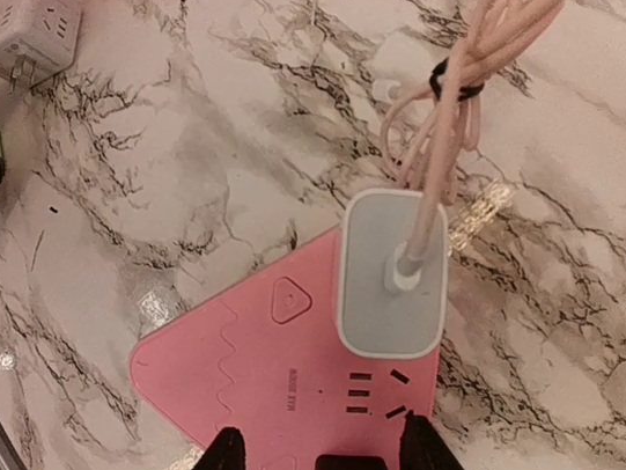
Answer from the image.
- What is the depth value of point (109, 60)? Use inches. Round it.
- 9 in
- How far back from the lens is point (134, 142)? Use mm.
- 205 mm
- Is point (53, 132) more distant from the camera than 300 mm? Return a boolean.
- False
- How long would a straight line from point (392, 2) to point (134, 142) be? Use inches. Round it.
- 6 in
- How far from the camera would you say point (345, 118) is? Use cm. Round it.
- 18 cm
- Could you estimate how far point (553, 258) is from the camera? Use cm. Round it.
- 16 cm
